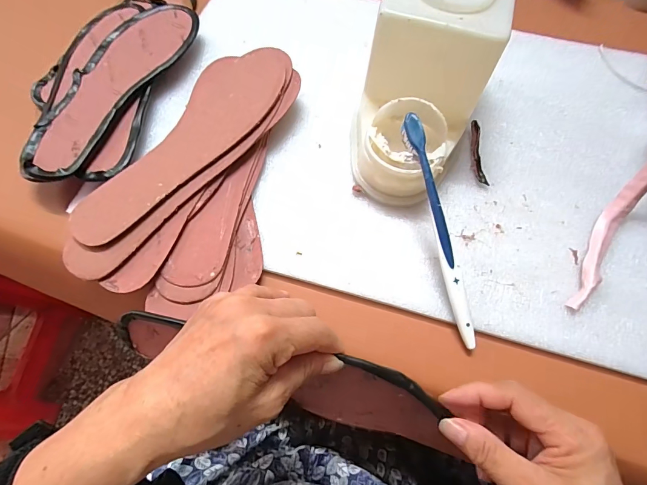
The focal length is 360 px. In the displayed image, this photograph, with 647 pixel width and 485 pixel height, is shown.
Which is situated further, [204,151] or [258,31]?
[258,31]

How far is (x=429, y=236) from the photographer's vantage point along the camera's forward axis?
309mm

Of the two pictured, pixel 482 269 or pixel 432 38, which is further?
pixel 482 269

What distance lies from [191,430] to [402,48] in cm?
29.3

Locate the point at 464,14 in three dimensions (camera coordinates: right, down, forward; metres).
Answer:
(0.104, -0.167, 0.267)

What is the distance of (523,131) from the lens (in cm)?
36.3

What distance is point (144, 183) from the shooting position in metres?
0.298

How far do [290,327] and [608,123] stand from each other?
15.48 inches

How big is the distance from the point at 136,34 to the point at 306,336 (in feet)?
1.201

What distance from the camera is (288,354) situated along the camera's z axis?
0.186m

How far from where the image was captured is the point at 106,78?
345 millimetres

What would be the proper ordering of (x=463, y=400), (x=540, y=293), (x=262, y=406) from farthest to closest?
(x=540, y=293)
(x=463, y=400)
(x=262, y=406)

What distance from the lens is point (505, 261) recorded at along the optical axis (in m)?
0.305

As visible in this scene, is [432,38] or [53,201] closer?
[432,38]

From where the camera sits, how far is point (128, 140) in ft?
1.063

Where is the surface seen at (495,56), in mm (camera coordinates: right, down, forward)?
(129, -139, 272)

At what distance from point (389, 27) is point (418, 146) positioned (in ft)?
0.297

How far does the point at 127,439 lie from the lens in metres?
0.167

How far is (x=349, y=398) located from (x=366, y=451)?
23.3 centimetres

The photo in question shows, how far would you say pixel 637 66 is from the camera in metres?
0.403

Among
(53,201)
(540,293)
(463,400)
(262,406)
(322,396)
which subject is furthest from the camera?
(53,201)

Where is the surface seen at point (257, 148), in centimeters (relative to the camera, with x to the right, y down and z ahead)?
(-6.0, -8.5, 33.0)

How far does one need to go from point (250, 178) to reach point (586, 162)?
12.56 inches
